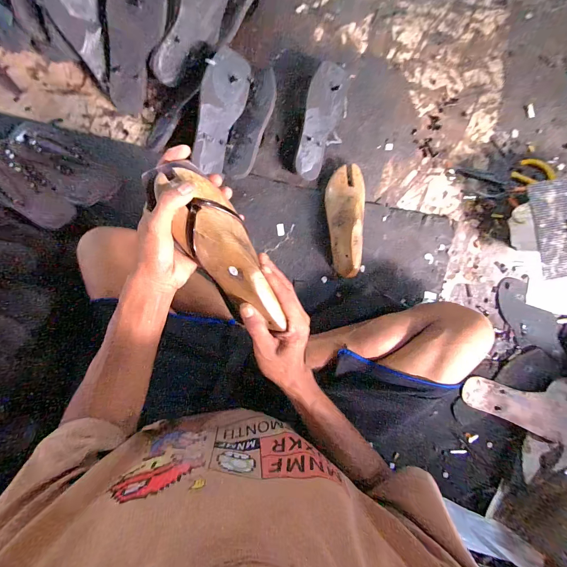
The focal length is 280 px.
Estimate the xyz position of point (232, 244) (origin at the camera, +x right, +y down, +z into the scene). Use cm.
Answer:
(-5.8, -4.4, 31.2)

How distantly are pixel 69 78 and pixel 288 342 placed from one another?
0.741 meters

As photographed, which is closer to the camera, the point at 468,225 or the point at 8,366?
the point at 8,366

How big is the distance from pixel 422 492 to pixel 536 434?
420 mm

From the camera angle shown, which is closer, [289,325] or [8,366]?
[289,325]

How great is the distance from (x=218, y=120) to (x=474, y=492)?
3.008 ft

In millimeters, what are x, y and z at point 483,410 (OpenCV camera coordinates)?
(422, 266, 591)

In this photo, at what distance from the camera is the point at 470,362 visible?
0.468m

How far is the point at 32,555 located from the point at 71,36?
72.4 centimetres

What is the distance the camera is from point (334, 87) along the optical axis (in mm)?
570

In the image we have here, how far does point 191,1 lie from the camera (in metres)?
0.477

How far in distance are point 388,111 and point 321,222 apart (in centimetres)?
29.1

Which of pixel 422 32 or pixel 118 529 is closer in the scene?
pixel 118 529

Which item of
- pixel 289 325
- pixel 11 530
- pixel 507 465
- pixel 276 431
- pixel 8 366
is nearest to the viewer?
pixel 11 530

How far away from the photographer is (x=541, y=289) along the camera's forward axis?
2.398 feet

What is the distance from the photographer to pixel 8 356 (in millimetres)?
471

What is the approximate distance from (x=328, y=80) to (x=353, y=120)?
3.71 inches

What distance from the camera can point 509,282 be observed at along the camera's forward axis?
0.609 m

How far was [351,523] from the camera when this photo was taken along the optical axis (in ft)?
0.850

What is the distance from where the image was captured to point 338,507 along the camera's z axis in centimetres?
27.0

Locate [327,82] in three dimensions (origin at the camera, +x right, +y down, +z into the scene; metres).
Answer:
(0.090, -0.413, 0.562)

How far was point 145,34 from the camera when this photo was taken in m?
0.486

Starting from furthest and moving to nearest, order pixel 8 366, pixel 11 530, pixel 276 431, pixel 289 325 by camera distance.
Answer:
pixel 8 366 > pixel 276 431 > pixel 289 325 > pixel 11 530
